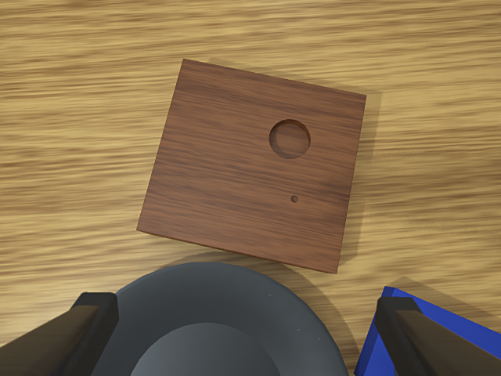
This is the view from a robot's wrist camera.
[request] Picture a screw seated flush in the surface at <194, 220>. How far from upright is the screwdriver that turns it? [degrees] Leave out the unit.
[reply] 0
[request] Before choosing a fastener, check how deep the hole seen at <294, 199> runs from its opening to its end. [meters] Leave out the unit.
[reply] 0.003
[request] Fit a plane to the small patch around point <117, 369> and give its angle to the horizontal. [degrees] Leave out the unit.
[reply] 22
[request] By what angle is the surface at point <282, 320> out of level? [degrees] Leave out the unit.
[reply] 26
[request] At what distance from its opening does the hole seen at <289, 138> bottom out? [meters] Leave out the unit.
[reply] 0.009
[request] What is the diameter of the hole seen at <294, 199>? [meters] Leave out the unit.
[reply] 0.005
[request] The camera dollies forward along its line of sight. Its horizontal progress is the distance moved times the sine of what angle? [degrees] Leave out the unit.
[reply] 11
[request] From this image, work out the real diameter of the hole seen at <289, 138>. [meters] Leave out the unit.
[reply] 0.030
